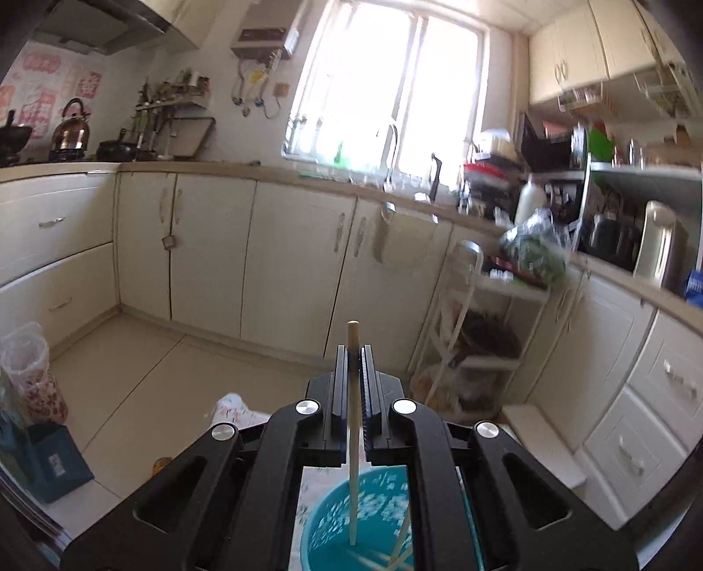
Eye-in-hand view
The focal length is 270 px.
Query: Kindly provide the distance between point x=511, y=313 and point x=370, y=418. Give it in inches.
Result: My estimate is 45.1 in.
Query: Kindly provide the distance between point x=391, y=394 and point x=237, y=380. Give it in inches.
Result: My estimate is 40.5 in.
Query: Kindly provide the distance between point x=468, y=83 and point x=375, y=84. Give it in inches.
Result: My estimate is 24.4 in.
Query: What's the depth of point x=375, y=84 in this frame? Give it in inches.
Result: Approximately 50.2 in.
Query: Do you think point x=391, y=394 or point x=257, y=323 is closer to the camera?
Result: Point x=391, y=394 is closest.
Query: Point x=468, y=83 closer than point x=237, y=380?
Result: no
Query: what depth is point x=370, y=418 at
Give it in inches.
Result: Looks like 2.9 in.
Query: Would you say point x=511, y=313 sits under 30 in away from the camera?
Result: no
